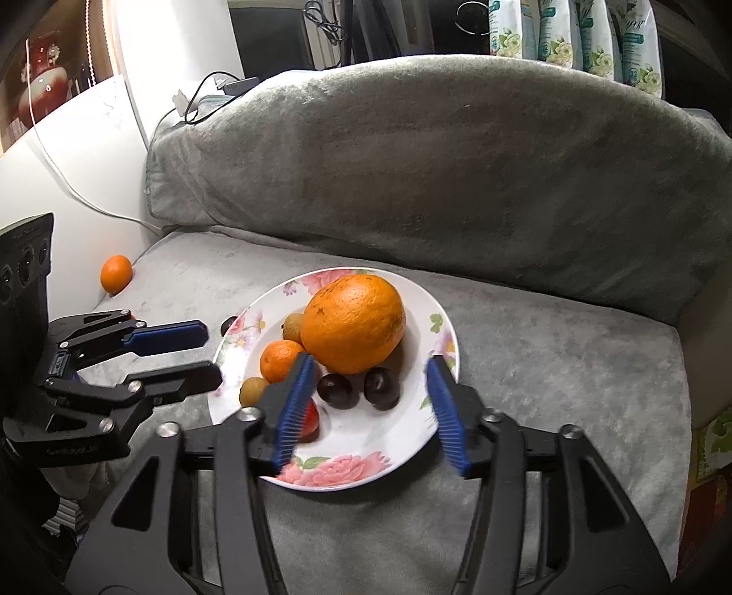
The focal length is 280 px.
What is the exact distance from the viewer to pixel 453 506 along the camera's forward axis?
119 millimetres

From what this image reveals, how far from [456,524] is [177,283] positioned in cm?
41.9

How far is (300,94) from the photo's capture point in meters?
0.20

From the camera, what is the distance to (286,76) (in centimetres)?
21.9

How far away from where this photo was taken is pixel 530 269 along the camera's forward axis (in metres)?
0.22

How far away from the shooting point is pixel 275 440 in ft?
0.23

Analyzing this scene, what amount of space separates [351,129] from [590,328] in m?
0.26

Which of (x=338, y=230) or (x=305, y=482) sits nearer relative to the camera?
(x=305, y=482)

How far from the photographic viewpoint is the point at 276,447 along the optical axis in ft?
0.22

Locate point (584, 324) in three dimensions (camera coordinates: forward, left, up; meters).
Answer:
(0.185, -0.183, -0.030)

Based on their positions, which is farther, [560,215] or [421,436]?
[560,215]

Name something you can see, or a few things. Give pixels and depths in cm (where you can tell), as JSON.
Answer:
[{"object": "grey back cushion", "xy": [435, 160], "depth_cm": 19.8}, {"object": "loose mandarin", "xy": [117, 273]}, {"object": "white wall", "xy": [92, 151]}]

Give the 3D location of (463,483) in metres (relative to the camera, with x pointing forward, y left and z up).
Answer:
(0.129, -0.056, -0.114)

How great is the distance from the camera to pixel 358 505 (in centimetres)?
12.9

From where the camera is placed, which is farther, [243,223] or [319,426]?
[243,223]

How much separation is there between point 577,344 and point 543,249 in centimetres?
8.4

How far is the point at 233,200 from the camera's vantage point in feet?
1.13

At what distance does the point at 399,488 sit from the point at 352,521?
3.5 cm
